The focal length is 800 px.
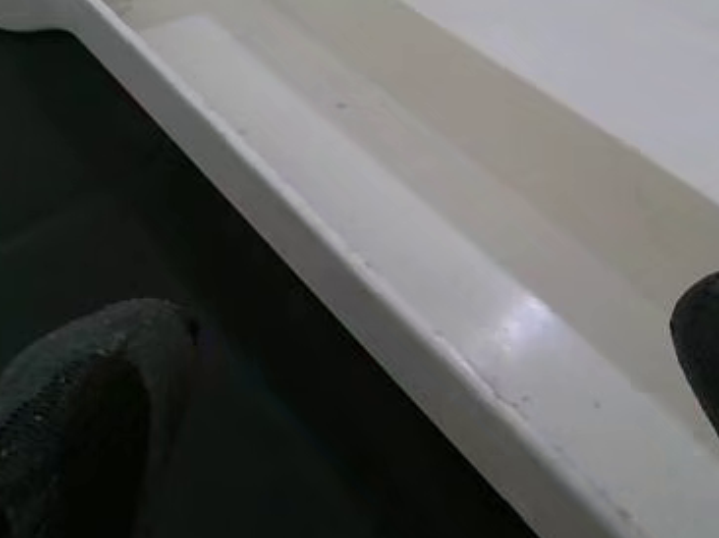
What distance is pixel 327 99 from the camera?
213 mm

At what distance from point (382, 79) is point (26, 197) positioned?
112mm

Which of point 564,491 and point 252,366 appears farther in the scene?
point 252,366

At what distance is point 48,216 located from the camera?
0.747 ft

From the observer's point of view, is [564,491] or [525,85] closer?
[564,491]

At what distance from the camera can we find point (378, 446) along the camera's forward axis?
15.9cm

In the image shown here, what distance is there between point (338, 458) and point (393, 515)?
1.6 cm

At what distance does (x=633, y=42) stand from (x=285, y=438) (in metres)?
0.141

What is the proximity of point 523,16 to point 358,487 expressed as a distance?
0.147m

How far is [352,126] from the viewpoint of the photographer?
20.5cm

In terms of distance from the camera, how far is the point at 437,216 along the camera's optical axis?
180 millimetres

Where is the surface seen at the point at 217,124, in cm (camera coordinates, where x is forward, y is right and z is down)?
(15.4, -2.8, -2.8)

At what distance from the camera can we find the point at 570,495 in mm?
104

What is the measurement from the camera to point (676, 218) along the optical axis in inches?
5.52

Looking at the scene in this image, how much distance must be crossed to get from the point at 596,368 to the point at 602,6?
0.125 metres

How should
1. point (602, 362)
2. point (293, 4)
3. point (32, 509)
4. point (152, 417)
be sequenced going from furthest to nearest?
point (293, 4) → point (602, 362) → point (152, 417) → point (32, 509)

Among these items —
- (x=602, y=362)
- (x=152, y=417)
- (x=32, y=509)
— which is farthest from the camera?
(x=602, y=362)

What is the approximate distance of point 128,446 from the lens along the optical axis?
0.080 m

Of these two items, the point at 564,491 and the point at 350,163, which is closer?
the point at 564,491

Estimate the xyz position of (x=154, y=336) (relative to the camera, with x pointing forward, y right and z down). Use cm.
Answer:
(9.0, -2.3, 0.8)

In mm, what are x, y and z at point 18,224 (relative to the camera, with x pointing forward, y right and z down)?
(228, -97, -13)

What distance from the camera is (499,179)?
0.599 ft

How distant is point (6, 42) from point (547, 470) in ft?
0.889
